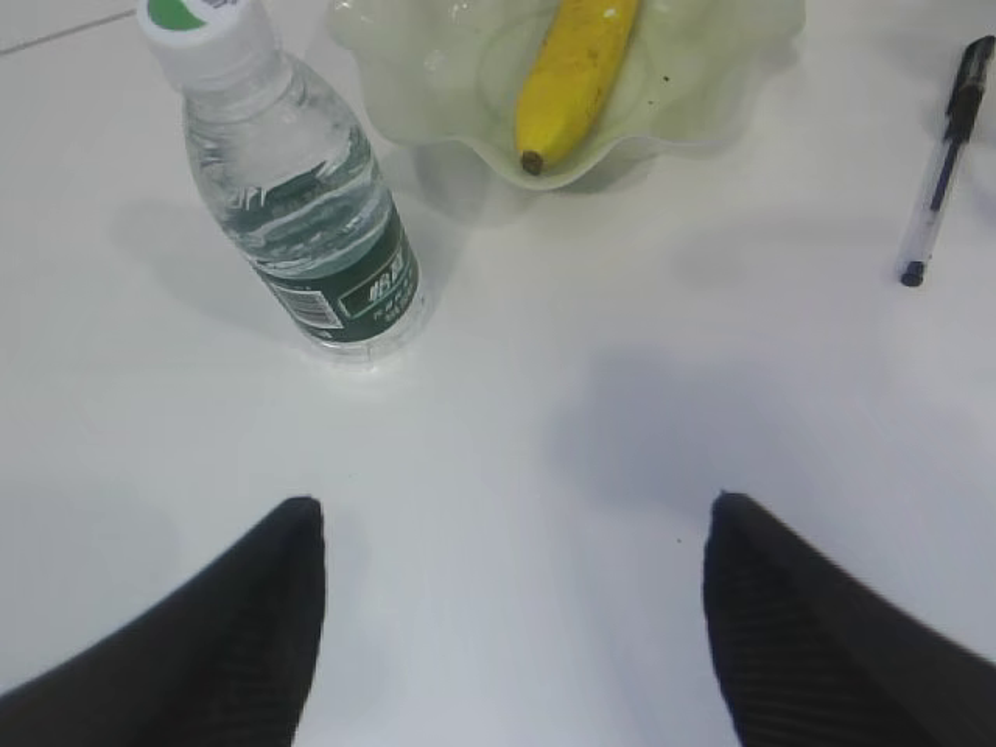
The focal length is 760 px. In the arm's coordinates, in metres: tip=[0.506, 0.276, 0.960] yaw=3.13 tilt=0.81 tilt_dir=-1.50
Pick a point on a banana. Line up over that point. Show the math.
Banana: pixel (576, 70)
Spot straight below the gripper: (547, 644)
Offset right in the image ≈ 0.018 m
Offset up in the image ≈ 0.248 m
Image right, in the arm's axes = (cos(yaw), sin(yaw)) = (cos(3.13), sin(3.13)) = (-1.000, 0.012)
Image up, in the arm's axes = (-sin(yaw), cos(yaw)) = (-0.012, -1.000)
Move = offset right × image right + offset up × image up = 0.018 × (-1.000, 0.012) + 0.248 × (-0.012, -1.000) = (-0.021, -0.248) m
Target = tip + move = (0.506, 0.276) + (-0.021, -0.248) = (0.485, 0.028) m
Length of the move = √((-0.021)² + (-0.248)²) = 0.249 m
Lined up before the move (within 0.02 m)? 0.249 ≥ 0.02, so no
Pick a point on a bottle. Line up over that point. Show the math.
Bottle: pixel (304, 203)
Spot straight below the gripper: (547, 644)
Offset right in the image ≈ -0.072 m
Offset up in the image ≈ 0.123 m
Image right, in the arm's axes = (cos(yaw), sin(yaw)) = (cos(3.13), sin(3.13)) = (-1.000, 0.012)
Image up, in the arm's axes = (-sin(yaw), cos(yaw)) = (-0.012, -1.000)
Move = offset right × image right + offset up × image up = -0.072 × (-1.000, 0.012) + 0.123 × (-0.012, -1.000) = (0.071, -0.124) m
Target = tip + move = (0.506, 0.276) + (0.071, -0.124) = (0.577, 0.152) m
Length of the move = √(0.071² + (-0.124)²) = 0.143 m
Lined up before the move (within 0.02 m)? 0.143 ≥ 0.02, so no
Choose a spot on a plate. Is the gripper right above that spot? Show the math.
Plate: pixel (701, 86)
Spot straight below the gripper: (547, 644)
Offset right in the image ≈ 0.080 m
Offset up in the image ≈ 0.259 m
Image right, in the arm's axes = (cos(yaw), sin(yaw)) = (cos(3.13), sin(3.13)) = (-1.000, 0.012)
Image up, in the arm's axes = (-sin(yaw), cos(yaw)) = (-0.012, -1.000)
Move = offset right × image right + offset up × image up = 0.080 × (-1.000, 0.012) + 0.259 × (-0.012, -1.000) = (-0.083, -0.258) m
Target = tip + move = (0.506, 0.276) + (-0.083, -0.258) = (0.423, 0.018) m
Length of the move = √((-0.083)² + (-0.258)²) = 0.271 m
Lined up (within 0.02 m)? 0.271 ≥ 0.02, so no
